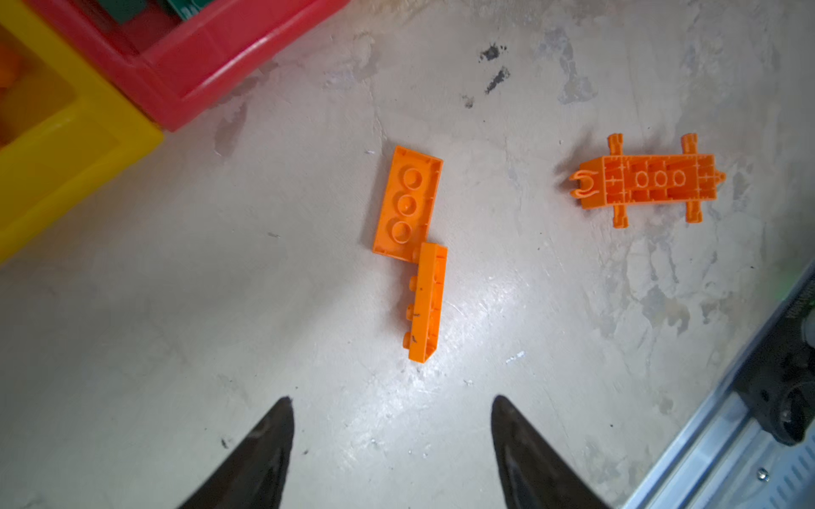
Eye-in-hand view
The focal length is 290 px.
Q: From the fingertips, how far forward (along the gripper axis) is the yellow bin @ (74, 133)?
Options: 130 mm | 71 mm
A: 71 mm
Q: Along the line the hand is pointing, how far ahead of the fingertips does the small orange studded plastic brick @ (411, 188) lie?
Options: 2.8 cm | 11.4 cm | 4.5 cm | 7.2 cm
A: 11.4 cm
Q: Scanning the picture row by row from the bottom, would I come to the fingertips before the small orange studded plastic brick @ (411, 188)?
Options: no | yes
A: yes
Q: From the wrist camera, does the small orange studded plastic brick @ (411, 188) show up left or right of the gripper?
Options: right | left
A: right
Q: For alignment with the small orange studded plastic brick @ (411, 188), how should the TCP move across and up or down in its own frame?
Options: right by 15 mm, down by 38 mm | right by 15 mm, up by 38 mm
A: right by 15 mm, up by 38 mm
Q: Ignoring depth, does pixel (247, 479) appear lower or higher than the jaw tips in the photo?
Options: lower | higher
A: lower
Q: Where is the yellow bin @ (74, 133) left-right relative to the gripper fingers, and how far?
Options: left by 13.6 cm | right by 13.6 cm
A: left by 13.6 cm
